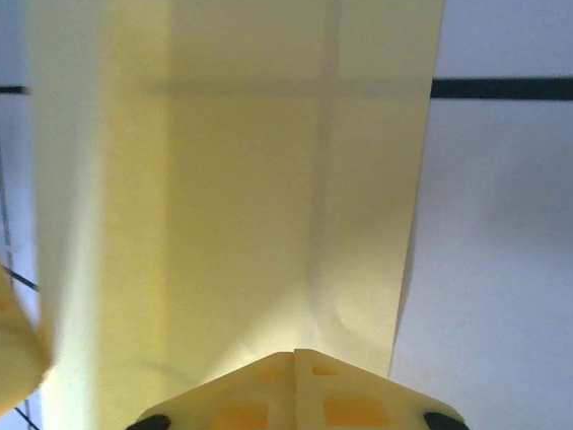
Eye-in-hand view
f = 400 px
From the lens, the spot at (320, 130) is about 3.8 inches away.
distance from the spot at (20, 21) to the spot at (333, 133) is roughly 6.4 inches
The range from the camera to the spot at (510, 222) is 3.0 inches.
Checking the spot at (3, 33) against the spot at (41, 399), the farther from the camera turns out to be the spot at (41, 399).
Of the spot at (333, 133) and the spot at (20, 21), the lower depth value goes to the spot at (333, 133).
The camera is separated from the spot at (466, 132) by 3.1 inches.
